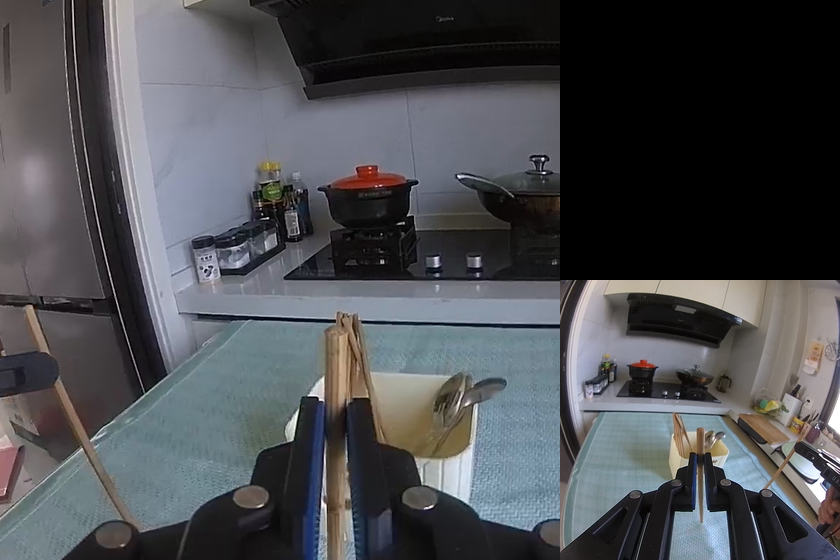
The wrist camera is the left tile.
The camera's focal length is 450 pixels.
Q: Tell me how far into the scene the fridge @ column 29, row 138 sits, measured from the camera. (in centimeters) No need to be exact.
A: ~107 cm
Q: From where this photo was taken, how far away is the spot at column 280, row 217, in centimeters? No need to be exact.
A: ~135 cm
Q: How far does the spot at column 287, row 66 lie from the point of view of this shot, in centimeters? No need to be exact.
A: ~132 cm
